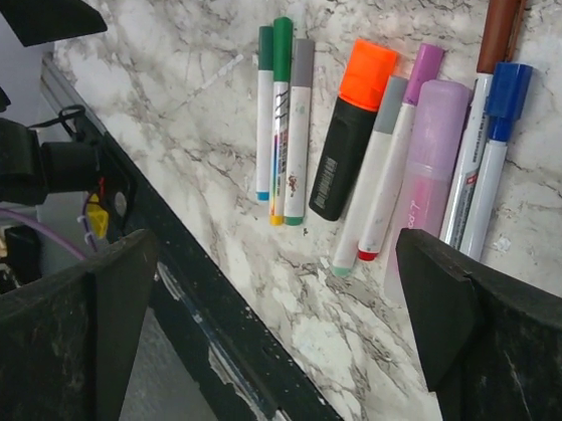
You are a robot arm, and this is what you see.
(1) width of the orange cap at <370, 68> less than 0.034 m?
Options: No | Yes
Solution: Yes
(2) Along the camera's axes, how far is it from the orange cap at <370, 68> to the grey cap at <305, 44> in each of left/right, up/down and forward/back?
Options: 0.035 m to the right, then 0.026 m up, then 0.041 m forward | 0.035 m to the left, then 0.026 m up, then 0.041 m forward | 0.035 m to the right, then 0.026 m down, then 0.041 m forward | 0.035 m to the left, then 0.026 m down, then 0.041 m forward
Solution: 0.035 m to the left, then 0.026 m up, then 0.041 m forward
